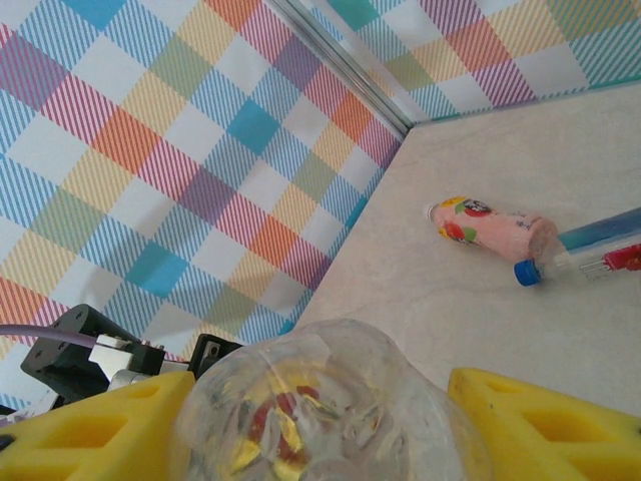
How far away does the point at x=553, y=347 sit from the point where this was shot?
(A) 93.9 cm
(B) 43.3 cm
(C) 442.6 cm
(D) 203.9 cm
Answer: B
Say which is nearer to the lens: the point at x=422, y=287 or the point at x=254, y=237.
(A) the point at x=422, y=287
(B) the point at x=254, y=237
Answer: A
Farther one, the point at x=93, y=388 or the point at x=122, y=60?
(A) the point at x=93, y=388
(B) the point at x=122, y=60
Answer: B
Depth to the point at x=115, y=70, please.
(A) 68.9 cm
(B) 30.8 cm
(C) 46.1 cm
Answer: A
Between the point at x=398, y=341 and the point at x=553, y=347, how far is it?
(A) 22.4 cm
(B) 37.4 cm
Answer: A
